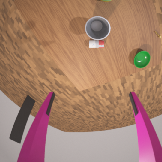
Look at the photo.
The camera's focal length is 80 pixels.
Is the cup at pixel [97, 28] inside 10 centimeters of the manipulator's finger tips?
nope
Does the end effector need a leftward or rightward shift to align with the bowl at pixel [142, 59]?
right
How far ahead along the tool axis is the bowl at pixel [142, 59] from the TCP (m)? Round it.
0.28 meters
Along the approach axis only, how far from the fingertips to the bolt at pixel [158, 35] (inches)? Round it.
11 inches
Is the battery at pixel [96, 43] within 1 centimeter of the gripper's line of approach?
nope
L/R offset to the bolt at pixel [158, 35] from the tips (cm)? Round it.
right 32 centimeters
